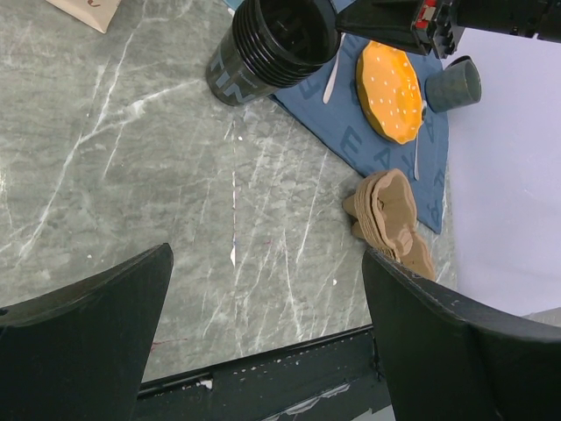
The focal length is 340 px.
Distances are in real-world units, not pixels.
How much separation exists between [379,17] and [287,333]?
35.9 cm

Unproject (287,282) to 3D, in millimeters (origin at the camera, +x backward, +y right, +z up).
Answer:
(-442, 10, -90)

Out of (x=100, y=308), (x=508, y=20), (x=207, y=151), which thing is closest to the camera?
(x=100, y=308)

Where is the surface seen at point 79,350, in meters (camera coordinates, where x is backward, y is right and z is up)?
(-0.082, -0.048, -0.033)

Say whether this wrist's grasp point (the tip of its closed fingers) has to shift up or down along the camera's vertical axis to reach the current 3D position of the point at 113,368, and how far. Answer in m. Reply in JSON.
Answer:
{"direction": "down", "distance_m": 0.027}

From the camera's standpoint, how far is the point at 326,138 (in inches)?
20.06

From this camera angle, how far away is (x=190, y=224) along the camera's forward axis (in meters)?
0.362

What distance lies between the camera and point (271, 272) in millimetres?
427

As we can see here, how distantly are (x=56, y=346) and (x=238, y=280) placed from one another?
325 mm

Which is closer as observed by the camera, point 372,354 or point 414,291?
point 414,291

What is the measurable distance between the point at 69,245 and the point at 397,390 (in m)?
0.284

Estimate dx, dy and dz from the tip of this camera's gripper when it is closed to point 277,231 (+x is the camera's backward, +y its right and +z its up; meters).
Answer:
(-0.290, 0.004, -0.007)

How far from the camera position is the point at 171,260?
15.4cm

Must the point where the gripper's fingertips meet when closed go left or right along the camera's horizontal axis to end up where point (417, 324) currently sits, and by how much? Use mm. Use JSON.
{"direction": "right", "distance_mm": 42}

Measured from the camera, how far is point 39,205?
0.277m

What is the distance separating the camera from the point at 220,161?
39.3cm

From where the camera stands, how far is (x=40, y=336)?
0.068 m

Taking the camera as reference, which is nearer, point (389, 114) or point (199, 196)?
point (199, 196)

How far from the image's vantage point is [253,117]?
0.430 meters

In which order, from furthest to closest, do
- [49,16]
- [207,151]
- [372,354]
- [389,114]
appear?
[389,114], [372,354], [207,151], [49,16]

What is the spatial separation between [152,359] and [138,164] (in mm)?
187

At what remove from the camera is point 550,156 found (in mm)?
692

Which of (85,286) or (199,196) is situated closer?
(85,286)

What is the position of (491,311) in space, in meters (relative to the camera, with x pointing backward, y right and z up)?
(-0.082, 0.051, -0.024)

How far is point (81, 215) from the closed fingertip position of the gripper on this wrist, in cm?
22.2

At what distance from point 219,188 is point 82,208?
0.141m
